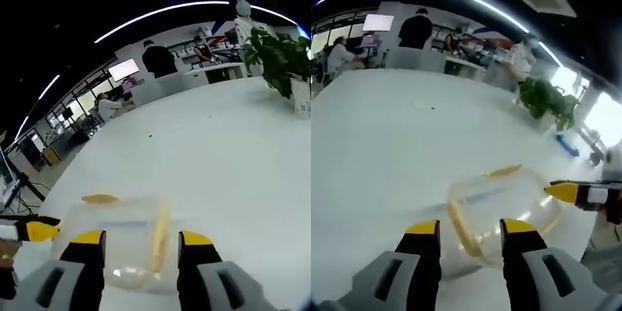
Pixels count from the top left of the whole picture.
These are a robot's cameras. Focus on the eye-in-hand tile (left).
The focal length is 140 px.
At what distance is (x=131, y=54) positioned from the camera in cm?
361.3

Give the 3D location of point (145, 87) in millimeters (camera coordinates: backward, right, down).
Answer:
(-932, -59, -509)

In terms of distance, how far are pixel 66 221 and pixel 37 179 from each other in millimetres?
5109

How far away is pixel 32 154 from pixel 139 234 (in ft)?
20.287

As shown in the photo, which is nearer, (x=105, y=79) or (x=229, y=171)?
(x=229, y=171)

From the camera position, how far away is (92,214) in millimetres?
263

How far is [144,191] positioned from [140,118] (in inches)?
20.84

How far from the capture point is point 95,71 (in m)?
4.246

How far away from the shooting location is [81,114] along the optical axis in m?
4.905

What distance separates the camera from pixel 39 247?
0.211 metres

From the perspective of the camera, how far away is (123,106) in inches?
82.50

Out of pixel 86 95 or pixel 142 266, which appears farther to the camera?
pixel 86 95

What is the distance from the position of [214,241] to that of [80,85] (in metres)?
6.067

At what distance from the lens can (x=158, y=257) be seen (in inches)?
5.75

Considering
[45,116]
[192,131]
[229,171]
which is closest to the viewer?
[229,171]

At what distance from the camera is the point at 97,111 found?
2.105 meters

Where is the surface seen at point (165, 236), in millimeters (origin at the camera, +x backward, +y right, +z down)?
(-172, 16, 115)
